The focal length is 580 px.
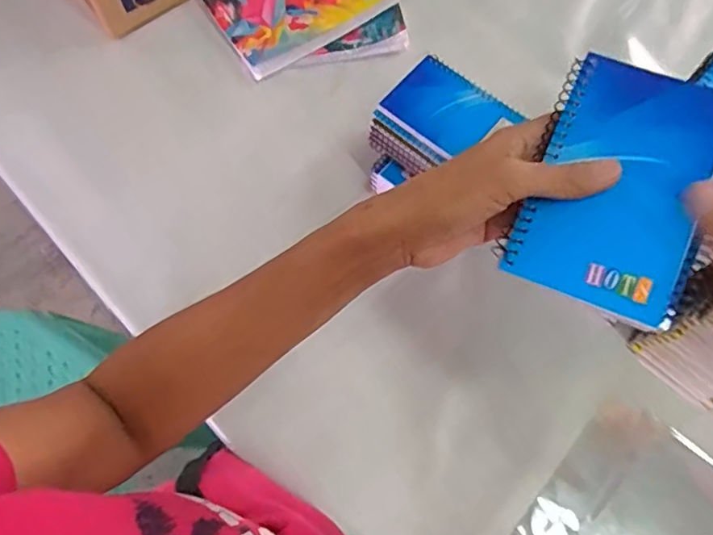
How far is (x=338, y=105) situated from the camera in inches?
26.20

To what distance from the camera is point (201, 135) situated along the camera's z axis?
0.659 metres

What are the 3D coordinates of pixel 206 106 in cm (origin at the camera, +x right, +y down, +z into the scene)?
(-17.2, -18.6, 66.0)

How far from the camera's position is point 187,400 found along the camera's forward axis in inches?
14.01

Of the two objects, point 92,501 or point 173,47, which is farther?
point 173,47

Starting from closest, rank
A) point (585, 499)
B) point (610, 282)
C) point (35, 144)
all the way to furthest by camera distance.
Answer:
point (610, 282)
point (585, 499)
point (35, 144)

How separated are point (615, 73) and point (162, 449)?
35.4 centimetres

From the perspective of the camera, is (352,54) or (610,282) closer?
(610,282)

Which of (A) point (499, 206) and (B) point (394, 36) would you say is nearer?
(A) point (499, 206)

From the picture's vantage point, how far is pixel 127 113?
0.661m

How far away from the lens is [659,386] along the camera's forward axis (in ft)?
1.857

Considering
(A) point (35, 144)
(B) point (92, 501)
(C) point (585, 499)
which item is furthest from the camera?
(A) point (35, 144)

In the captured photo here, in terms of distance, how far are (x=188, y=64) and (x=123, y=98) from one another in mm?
86

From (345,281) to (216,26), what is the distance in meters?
0.456

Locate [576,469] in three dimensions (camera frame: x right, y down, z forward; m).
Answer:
(0.204, 0.186, 0.538)

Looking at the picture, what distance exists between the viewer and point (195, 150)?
2.162ft

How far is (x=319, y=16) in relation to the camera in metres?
0.668

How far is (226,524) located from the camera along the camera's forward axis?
285mm

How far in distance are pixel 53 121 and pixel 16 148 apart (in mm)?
50

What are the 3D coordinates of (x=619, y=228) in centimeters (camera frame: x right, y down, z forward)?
(13.4, -2.0, 29.2)

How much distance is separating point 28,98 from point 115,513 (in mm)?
567

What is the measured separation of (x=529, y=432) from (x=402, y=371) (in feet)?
0.430

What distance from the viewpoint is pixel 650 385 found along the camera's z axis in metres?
0.566
